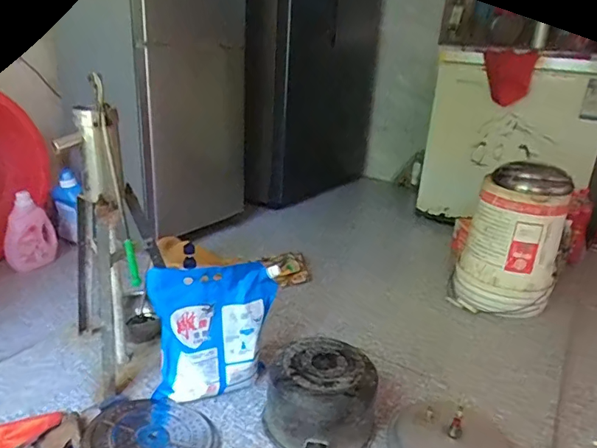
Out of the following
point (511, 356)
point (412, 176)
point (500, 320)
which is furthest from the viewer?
point (412, 176)

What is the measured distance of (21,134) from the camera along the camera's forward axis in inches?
64.07

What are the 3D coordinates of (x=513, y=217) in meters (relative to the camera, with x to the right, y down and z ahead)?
(0.670, -0.020, 1.508)

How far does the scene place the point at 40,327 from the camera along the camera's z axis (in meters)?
1.361

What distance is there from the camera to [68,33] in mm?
1537

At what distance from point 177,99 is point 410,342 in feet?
4.555

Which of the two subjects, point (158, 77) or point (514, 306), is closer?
point (514, 306)

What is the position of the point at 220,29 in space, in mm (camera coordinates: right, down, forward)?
(-281, -702, 1750)

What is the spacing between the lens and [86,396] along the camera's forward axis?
1.126m

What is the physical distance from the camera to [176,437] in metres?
1.017

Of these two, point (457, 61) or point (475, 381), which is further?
point (457, 61)

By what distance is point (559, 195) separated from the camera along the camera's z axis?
5.049 feet

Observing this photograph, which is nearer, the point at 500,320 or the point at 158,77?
the point at 500,320

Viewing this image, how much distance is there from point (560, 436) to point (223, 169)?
1649 mm

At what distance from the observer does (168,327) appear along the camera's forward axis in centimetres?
107.1

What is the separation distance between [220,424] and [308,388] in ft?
0.806

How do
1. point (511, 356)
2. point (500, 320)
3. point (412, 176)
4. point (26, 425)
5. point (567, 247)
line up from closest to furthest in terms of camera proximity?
point (26, 425) < point (511, 356) < point (500, 320) < point (567, 247) < point (412, 176)

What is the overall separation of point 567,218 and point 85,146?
161.1 centimetres

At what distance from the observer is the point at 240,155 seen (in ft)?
6.998

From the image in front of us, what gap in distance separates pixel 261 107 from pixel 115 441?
1.381 m

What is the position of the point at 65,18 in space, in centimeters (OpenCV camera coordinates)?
(-71.9, -63.7, 149.7)

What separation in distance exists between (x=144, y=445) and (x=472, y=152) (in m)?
1.660

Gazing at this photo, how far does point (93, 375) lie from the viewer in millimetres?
1192
